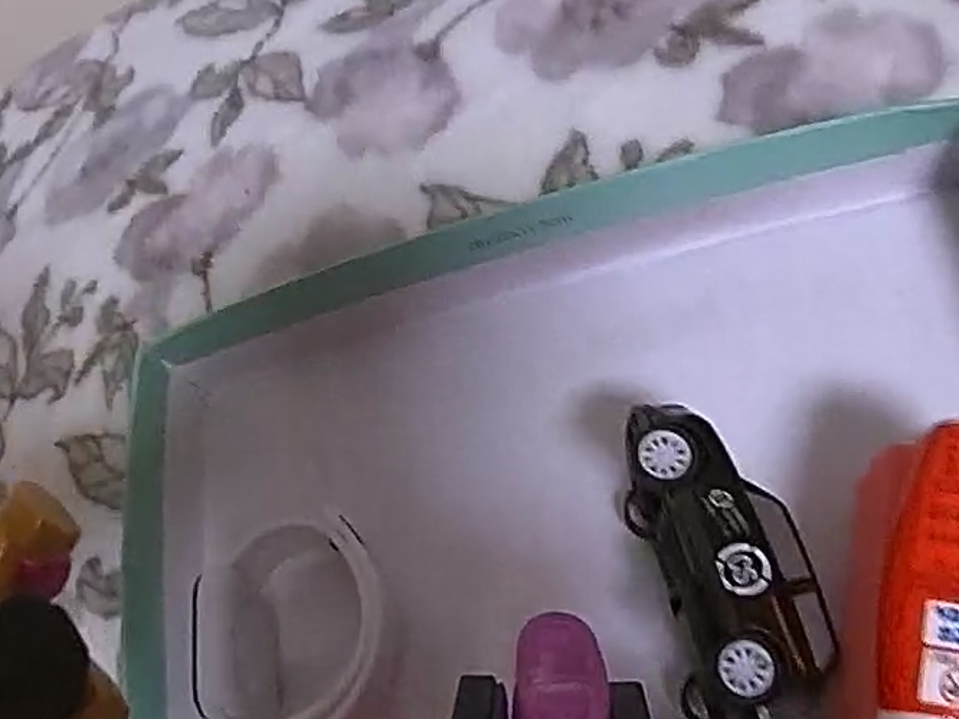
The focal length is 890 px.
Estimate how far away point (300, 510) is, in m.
0.235
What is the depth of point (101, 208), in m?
0.311
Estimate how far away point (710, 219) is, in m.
0.212
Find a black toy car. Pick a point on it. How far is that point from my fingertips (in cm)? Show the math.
Where the fingertips would meet: at (546, 714), depth ~ 12.9 cm
Black toy car: at (735, 559), depth ~ 16.2 cm
Forward = object depth - fingertip depth = 16.2 - 12.9 = 3.3 cm
Right of the fingertips ~ 3.5 cm
Down from the fingertips ~ -2.0 cm
Distance = sqrt(forward**2 + right**2 + down**2) = sqrt(3.3**2 + 3.5**2 + (-2.0)**2) = 5.2 cm
